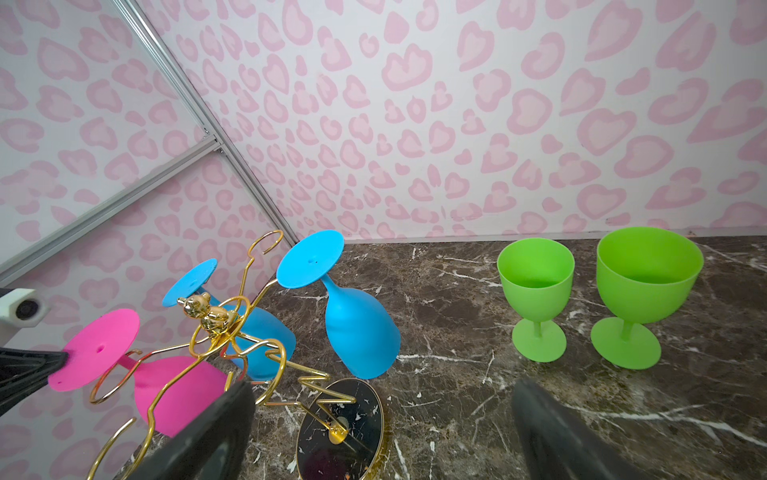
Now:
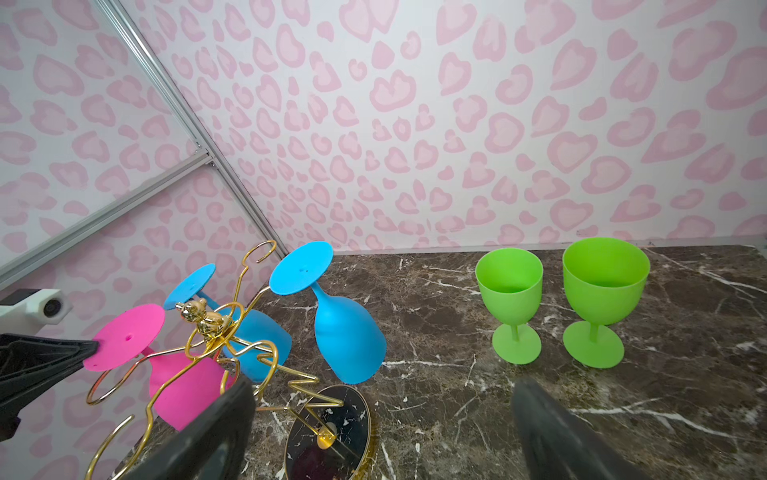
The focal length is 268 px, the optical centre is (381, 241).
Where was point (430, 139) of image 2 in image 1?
[447, 120]
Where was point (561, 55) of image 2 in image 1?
[600, 20]
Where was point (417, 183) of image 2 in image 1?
[432, 168]
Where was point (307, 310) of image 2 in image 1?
[318, 299]
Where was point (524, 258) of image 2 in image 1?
[553, 249]
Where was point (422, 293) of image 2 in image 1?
[436, 284]
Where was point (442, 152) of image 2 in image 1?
[459, 134]
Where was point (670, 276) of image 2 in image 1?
[715, 269]
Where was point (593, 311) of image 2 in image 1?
[630, 308]
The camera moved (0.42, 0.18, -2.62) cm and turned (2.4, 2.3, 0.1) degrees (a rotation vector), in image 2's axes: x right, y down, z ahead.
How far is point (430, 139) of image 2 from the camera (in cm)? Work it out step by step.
Match in image 1: (447, 120)
Lens distortion: small, but non-square pixels can throw off triangulation
Depth by eye ≈ 57.0 cm
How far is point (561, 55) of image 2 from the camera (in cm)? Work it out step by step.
Match in image 1: (600, 20)
Lens distortion: small, but non-square pixels can throw off triangulation
Depth by eye ≈ 41.5 cm
